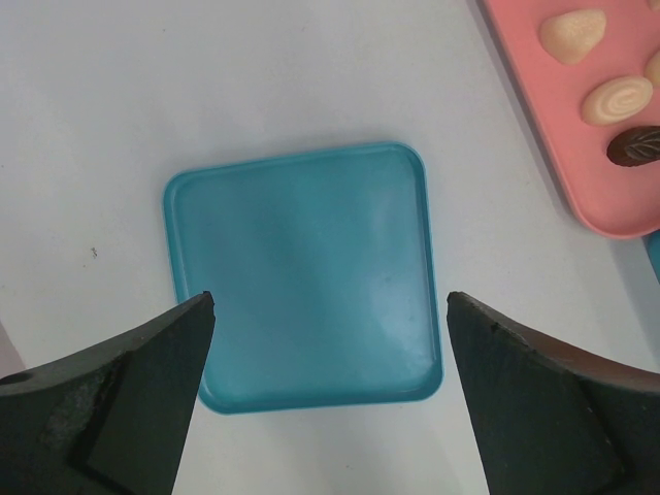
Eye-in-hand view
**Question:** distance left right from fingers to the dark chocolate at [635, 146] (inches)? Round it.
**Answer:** right by 8 in

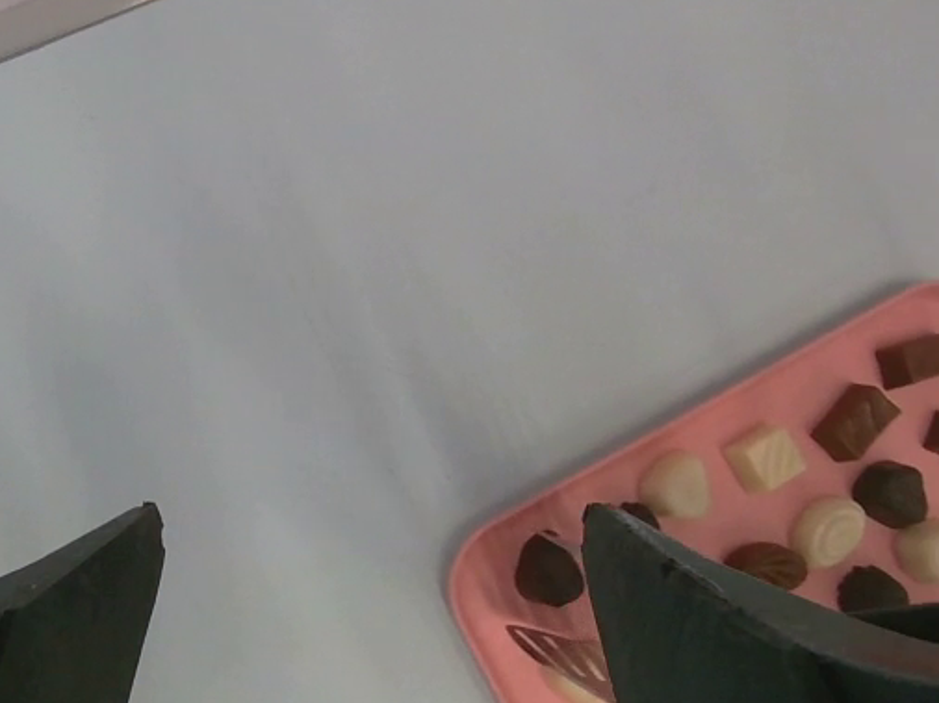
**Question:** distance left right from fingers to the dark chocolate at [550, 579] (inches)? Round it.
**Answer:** right by 3 in

